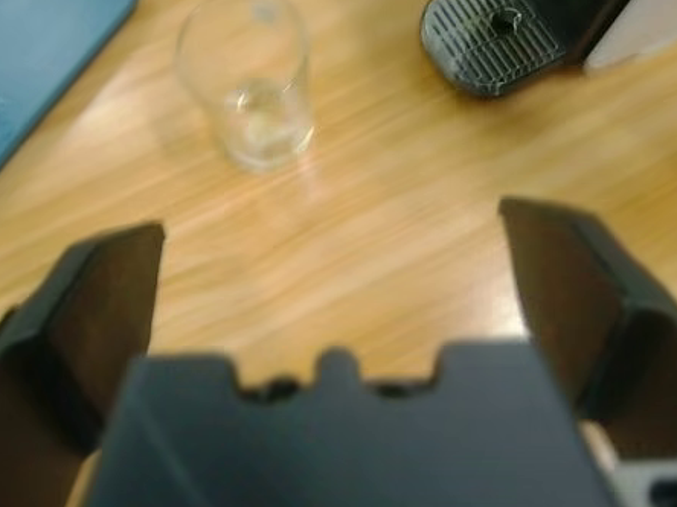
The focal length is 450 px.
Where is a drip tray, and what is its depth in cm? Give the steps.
Position in the image: (485, 37)
Endpoints: (442, 71), (529, 4)
Size in pixels = √((529 - 442)² + (71 - 4)²) = 110 px
Physical size ≈ 7.6 cm
Depth = focal length × physical size / size in pixels = 450 × 7.6 / 110 = 31.1 cm
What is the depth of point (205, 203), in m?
0.311
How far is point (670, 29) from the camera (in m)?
0.300
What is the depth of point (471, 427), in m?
0.049
